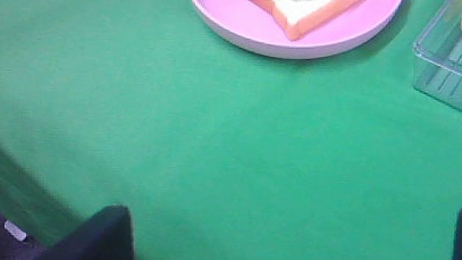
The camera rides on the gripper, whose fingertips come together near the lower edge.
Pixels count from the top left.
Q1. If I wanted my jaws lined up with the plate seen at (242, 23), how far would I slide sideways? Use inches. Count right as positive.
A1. -1.5

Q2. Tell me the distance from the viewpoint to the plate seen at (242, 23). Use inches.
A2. 19.8

